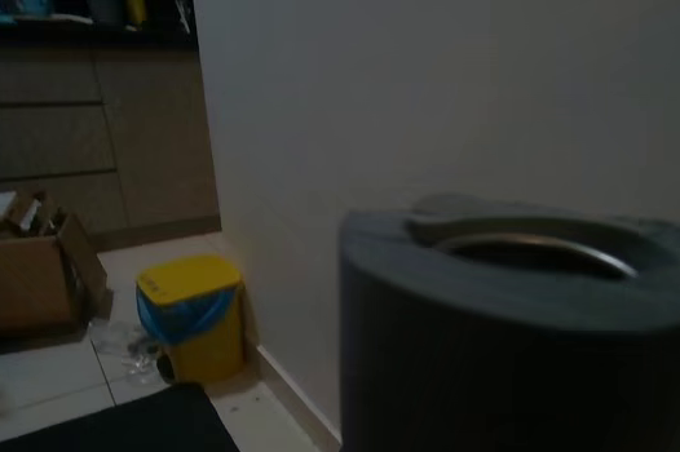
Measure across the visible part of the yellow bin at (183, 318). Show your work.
Real span ~ 22.4 cm
Endpoints: (142, 320), (241, 317)
Apparent span = sqrt((241 - 142)**2 + (320 - 317)**2) = 99 px
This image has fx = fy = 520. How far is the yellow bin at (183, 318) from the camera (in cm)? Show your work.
Distance = focal length * real span / apparent span = 520 * 22.4 / 99 = 117.7 cm
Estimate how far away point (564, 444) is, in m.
0.076
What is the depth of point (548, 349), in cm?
7.1
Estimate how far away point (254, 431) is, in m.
1.158
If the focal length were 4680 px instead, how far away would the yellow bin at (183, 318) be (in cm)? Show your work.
Distance = focal length * real span / apparent span = 4680 * 22.4 / 99 = 1058.9 cm
